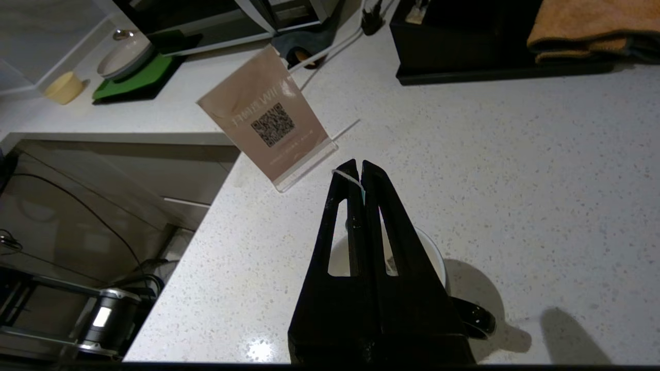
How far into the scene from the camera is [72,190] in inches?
50.44

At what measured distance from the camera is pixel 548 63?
1.223 ft

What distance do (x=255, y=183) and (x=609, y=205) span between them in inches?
15.55

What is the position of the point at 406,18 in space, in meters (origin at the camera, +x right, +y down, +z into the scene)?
(0.093, -0.214, 0.416)

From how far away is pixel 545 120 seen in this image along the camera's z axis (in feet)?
1.15

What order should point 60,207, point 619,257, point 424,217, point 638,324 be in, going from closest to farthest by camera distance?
point 638,324
point 619,257
point 424,217
point 60,207

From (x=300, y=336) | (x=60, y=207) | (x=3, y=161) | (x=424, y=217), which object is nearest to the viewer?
(x=300, y=336)

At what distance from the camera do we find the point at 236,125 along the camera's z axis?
0.39m

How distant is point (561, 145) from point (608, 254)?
0.12 metres

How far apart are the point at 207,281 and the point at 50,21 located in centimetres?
131.3

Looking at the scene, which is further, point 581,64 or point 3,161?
point 3,161

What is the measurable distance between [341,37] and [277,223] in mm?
366

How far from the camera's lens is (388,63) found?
0.51m

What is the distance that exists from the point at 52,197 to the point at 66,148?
0.23m

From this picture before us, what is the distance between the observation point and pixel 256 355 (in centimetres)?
33.7

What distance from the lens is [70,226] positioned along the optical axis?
1296 mm

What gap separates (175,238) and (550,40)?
1758 mm

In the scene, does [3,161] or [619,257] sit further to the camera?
[3,161]

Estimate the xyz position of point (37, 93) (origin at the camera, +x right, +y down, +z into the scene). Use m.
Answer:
(-1.028, -0.342, 1.165)

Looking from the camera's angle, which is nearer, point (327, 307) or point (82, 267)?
point (327, 307)

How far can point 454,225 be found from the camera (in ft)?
1.08

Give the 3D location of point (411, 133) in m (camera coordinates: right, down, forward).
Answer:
(0.099, -0.070, 0.413)

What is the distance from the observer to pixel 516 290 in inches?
10.91
